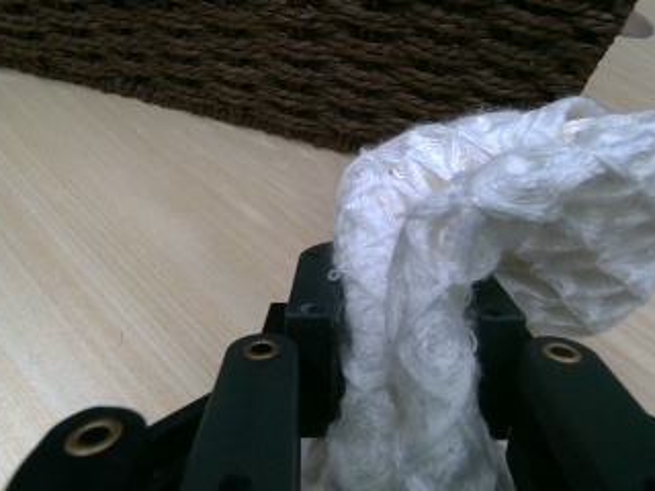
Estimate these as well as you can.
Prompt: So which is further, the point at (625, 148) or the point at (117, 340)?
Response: The point at (117, 340) is more distant.

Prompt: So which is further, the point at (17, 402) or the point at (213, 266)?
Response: The point at (213, 266) is more distant.

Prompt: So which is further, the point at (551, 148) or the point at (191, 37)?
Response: The point at (191, 37) is more distant.

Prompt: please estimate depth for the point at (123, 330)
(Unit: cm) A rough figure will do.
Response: It's roughly 15 cm from the lens.

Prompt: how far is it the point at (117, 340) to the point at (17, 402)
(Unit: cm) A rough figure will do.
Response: It comes to 3 cm.

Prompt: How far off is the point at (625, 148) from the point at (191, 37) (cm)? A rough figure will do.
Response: I get 17 cm.

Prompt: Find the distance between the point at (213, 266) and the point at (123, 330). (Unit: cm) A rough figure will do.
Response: About 4 cm.

